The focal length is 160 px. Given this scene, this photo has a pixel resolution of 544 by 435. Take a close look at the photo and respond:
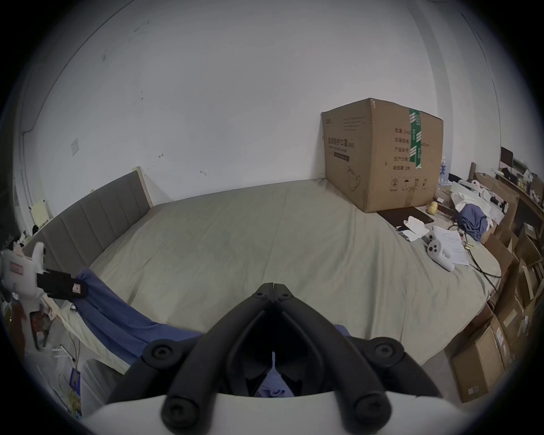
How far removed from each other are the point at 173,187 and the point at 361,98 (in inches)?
65.26

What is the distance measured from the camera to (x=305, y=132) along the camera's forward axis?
1.030 metres

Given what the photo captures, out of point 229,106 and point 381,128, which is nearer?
point 381,128

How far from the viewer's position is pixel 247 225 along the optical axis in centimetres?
68.2

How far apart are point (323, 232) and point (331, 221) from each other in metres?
0.087

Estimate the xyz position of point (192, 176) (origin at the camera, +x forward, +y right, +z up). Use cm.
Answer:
(113.8, -61.8, 32.0)

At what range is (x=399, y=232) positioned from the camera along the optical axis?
0.486 m

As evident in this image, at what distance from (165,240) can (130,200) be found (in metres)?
0.685

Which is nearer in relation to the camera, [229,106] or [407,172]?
[407,172]

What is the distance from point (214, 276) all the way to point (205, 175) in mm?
929

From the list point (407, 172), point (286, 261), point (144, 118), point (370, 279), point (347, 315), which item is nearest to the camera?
point (347, 315)

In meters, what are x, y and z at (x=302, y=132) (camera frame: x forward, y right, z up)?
(1.031, 0.220, 0.607)

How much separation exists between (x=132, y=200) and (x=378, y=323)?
1524 millimetres

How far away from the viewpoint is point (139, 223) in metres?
0.912

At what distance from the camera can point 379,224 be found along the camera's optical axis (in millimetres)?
556

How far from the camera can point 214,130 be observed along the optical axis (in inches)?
39.01

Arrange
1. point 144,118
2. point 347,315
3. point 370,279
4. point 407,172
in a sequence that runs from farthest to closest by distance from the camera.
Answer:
1. point 144,118
2. point 407,172
3. point 370,279
4. point 347,315

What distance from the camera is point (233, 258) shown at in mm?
505

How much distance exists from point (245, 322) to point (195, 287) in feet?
1.374

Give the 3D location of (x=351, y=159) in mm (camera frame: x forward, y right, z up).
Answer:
(714, 400, 294)

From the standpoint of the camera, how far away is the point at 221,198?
1.021m

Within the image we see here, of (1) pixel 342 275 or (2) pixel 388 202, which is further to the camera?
(2) pixel 388 202

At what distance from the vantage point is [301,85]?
2.802ft
